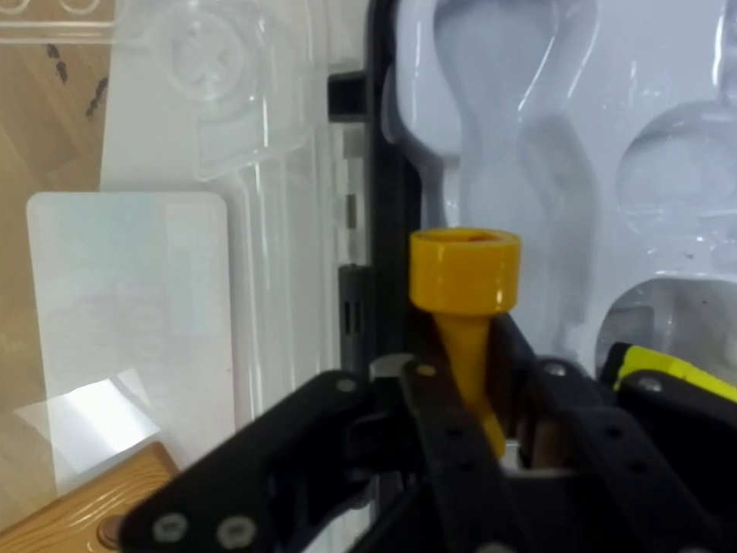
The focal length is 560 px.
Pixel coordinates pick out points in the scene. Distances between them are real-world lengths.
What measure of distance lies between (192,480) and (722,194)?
18.9 centimetres

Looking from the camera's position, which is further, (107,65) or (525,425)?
(107,65)

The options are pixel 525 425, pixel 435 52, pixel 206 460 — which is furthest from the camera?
pixel 435 52

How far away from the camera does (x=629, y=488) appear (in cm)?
8.4

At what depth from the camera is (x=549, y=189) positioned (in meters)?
0.177

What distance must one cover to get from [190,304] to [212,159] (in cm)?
5.3

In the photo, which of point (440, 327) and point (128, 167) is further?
point (128, 167)

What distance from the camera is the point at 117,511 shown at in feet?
0.670

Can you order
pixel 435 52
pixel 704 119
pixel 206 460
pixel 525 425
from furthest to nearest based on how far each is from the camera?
pixel 704 119
pixel 435 52
pixel 525 425
pixel 206 460

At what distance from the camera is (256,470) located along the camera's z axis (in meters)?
0.094

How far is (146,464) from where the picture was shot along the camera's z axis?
206 mm

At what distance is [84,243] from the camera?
0.641ft

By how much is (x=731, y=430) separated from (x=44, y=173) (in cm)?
20.9

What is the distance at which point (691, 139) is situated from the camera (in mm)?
189

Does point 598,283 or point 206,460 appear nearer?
point 206,460

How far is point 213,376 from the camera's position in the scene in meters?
0.210

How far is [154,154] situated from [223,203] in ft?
0.091

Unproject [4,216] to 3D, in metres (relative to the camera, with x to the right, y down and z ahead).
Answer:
(-0.126, -0.021, 0.193)

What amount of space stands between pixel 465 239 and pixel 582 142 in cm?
4.6

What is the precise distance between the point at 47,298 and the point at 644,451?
191mm

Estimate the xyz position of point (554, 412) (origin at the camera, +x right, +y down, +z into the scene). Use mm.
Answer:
(37, 27, 113)

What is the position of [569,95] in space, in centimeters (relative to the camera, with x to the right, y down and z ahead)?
(5.8, -5.2, 16.5)

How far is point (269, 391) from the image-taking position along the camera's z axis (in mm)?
212
